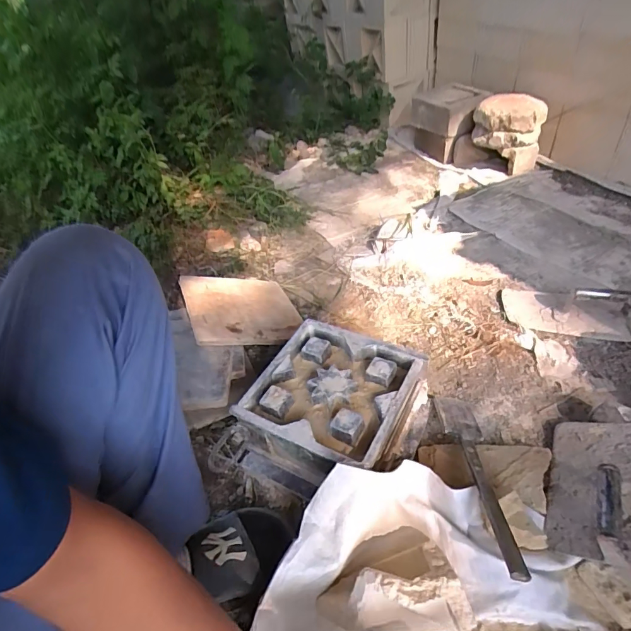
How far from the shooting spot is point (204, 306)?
34.31 inches

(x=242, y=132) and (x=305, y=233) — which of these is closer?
(x=305, y=233)

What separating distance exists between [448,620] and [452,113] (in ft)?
4.891

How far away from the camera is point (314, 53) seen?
1.871 metres

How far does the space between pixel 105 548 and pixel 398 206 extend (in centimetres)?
121.1

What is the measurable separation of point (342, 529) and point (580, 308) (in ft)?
2.324

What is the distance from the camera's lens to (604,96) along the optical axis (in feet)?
3.977

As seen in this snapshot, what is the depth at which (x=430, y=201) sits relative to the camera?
1300 millimetres

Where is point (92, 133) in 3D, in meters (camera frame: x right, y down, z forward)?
(-0.616, -0.503, 1.131)

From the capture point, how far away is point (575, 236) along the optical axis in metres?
1.100

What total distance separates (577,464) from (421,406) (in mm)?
238

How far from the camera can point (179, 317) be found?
912mm

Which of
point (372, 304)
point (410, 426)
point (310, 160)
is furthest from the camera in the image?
point (310, 160)

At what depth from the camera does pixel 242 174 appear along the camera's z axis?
130.4 cm

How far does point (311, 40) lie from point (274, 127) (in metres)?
0.569

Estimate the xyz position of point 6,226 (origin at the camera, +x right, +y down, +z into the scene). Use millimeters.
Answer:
(-912, -262, 1210)

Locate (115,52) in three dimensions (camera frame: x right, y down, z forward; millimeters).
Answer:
(-537, -706, 1098)

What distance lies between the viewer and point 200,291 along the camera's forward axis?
36.24 inches

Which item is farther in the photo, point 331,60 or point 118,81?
point 331,60

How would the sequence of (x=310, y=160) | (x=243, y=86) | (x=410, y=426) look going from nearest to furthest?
(x=410, y=426)
(x=243, y=86)
(x=310, y=160)

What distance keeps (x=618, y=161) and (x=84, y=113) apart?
1570 mm

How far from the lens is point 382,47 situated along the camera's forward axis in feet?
5.406

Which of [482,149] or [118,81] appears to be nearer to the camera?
[118,81]
